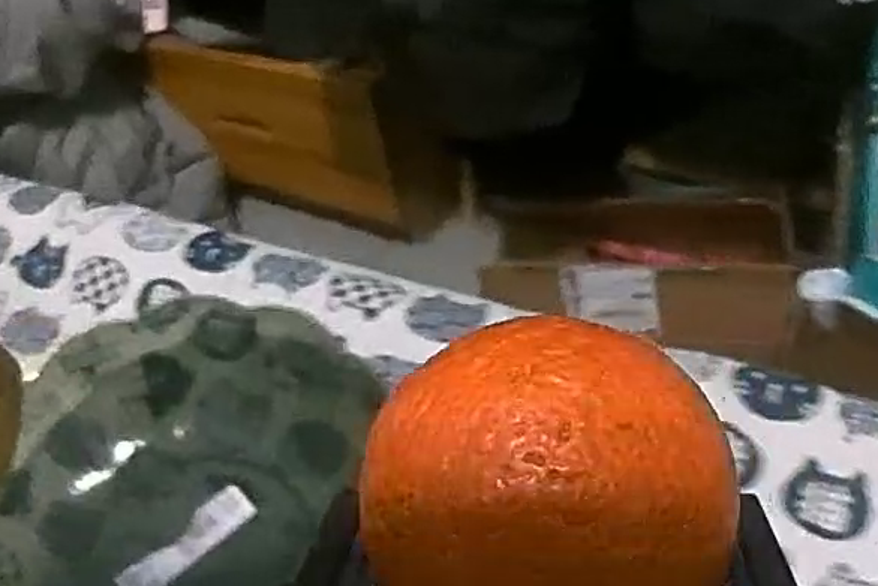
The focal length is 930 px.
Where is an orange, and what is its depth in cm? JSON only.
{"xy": [544, 484], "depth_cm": 9.1}
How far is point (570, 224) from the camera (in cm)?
85.5
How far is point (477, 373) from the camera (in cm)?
10.1
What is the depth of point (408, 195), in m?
0.963
